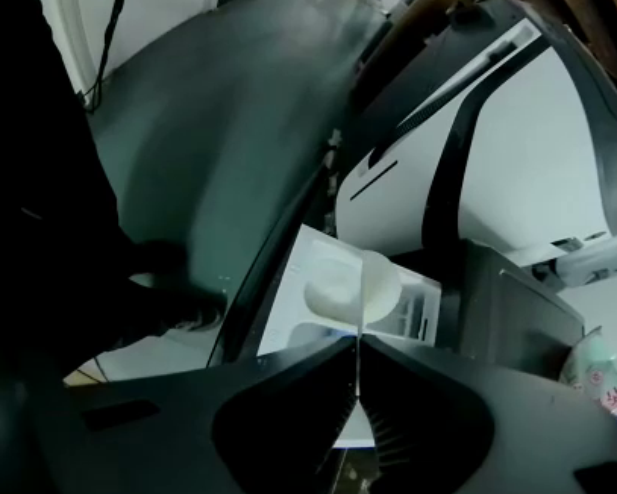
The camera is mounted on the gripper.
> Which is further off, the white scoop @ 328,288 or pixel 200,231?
pixel 200,231
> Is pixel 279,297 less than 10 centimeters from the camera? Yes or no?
no
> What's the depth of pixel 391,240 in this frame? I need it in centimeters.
around 57 centimeters
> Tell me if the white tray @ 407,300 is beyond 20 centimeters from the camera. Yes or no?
yes
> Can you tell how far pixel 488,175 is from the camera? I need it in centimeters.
around 32 centimeters
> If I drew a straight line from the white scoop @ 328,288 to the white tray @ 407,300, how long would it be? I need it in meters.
around 0.12 meters
